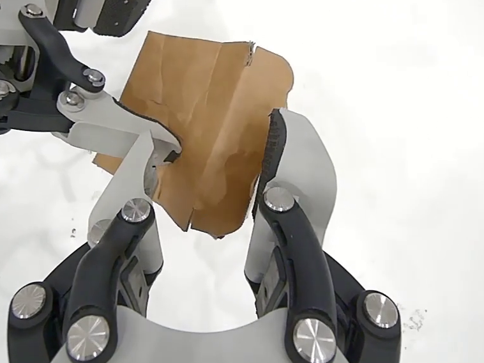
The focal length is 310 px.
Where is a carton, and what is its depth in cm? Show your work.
Pixel: (206, 95)
Edges: (164, 209), (225, 42)
Size in the image = sqrt((225 - 164)^2 + (209 - 42)^2) = 178 px
Physical size ≈ 8.4 cm
Depth = focal length * physical size / size in the image = 310 * 8.4 / 178 = 14.6 cm
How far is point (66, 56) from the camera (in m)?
0.121
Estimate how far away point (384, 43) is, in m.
0.237
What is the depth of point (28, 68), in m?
0.127
